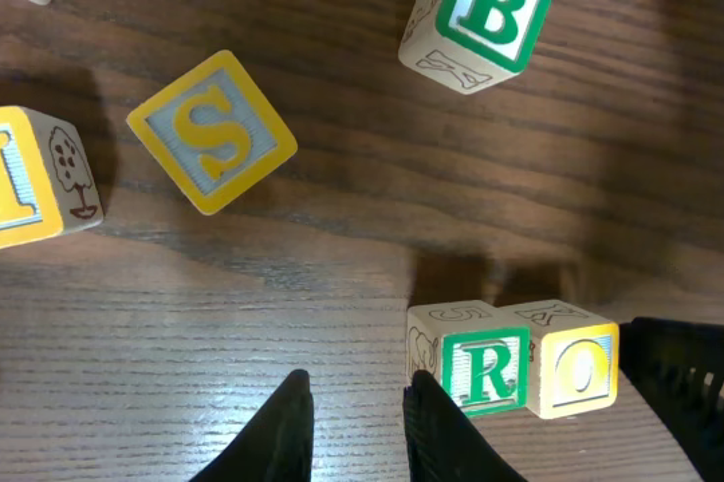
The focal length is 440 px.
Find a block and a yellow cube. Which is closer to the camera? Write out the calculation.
Block: pixel (208, 126), depth ≈ 10.5 cm
Yellow cube: pixel (574, 336), depth ≈ 13.9 cm
Comparison: 10.5 < 13.9
Closer to the camera: block
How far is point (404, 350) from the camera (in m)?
0.158
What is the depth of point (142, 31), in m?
0.125
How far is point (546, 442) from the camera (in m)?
0.180
